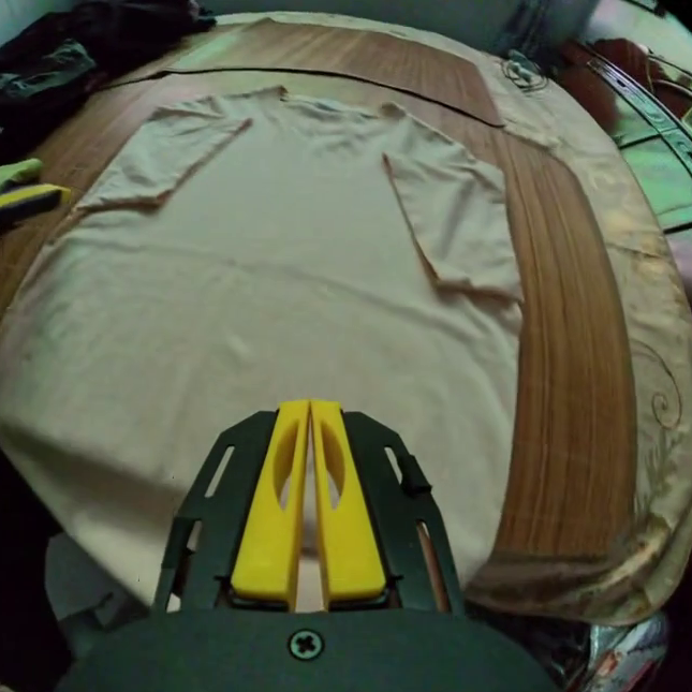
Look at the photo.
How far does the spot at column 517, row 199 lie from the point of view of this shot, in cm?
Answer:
Approx. 39.3cm
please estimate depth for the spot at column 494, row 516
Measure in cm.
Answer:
Approx. 20.7cm
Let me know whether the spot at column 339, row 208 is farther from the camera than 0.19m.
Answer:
Yep
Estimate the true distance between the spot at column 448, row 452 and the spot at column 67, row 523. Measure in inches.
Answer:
Approx. 14.0in
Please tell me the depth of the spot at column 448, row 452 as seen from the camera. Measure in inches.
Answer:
Approx. 8.7in
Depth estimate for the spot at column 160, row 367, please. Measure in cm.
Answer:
Approx. 21.1cm
